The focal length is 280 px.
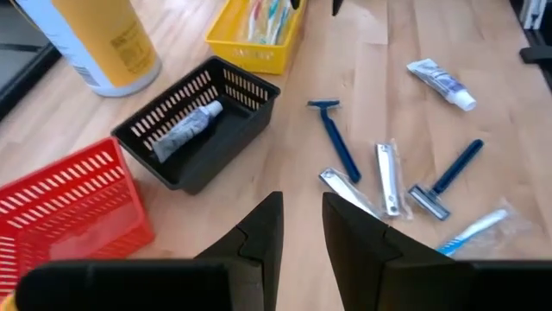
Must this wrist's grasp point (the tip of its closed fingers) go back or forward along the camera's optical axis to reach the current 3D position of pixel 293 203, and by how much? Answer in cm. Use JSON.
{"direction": "forward", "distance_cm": 18.1}

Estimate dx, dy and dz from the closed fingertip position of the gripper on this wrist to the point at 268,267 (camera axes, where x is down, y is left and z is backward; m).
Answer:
(0.009, 0.013, 0.039)

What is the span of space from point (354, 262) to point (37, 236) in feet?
1.150

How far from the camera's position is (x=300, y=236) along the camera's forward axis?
27.1 centimetres

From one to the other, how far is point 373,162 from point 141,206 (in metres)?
0.238

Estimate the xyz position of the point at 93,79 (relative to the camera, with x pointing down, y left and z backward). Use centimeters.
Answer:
(-10.6, 24.7, -37.0)

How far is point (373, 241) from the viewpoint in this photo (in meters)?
0.066

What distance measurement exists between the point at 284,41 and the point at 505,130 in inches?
11.75

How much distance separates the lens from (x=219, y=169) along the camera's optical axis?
31.0cm

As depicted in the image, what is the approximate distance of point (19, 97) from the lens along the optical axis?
409mm

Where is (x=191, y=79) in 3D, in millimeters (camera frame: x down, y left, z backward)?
(-94, 104, -336)

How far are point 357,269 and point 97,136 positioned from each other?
0.392m

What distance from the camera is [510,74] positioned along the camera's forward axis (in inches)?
14.54

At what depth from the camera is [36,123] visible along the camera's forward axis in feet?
1.256

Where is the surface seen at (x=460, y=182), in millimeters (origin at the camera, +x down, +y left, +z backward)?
(26, -190, -290)

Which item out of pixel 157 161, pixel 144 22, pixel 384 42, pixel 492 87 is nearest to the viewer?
pixel 157 161

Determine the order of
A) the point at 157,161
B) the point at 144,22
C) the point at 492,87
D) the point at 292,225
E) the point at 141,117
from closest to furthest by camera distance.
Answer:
1. the point at 292,225
2. the point at 141,117
3. the point at 157,161
4. the point at 492,87
5. the point at 144,22

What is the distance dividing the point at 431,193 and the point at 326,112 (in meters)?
0.147

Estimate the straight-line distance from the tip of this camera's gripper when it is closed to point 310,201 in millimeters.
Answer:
184

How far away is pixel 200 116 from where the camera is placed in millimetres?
333

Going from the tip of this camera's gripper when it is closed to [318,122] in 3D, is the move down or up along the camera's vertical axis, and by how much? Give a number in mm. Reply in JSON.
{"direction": "up", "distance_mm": 64}

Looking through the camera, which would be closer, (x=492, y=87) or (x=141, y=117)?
(x=141, y=117)

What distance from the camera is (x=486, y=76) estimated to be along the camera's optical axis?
370 mm

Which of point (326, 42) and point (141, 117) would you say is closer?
point (141, 117)

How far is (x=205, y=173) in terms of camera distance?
0.284 m

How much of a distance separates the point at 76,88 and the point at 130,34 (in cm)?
14.2

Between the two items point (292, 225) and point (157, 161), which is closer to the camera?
point (292, 225)
